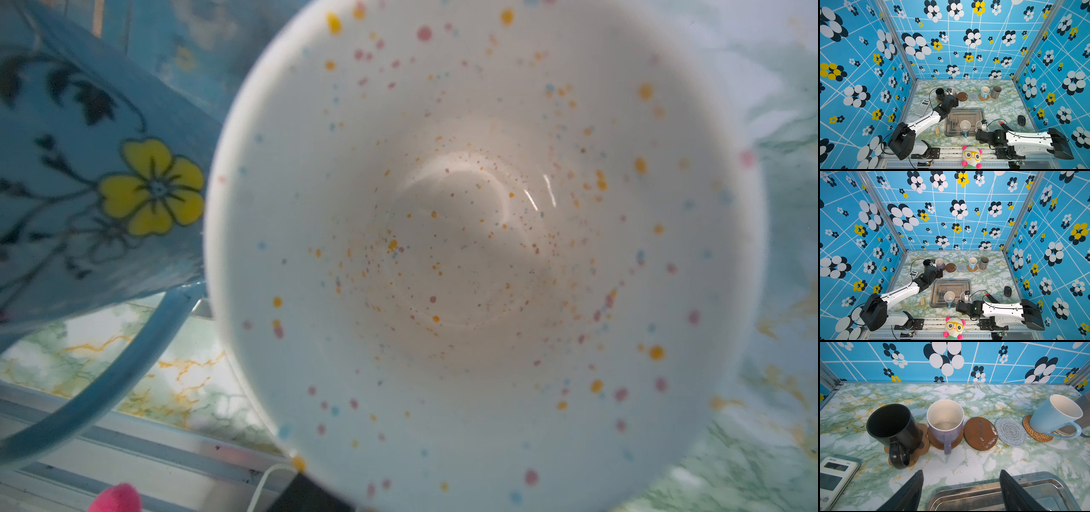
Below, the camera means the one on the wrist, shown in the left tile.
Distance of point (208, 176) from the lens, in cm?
9.4 centimeters
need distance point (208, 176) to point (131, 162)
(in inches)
0.9 inches
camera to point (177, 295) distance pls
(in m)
0.125 meters
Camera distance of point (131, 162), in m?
0.071 meters
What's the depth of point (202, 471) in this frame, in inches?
6.3 inches
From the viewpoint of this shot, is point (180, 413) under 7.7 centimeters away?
no
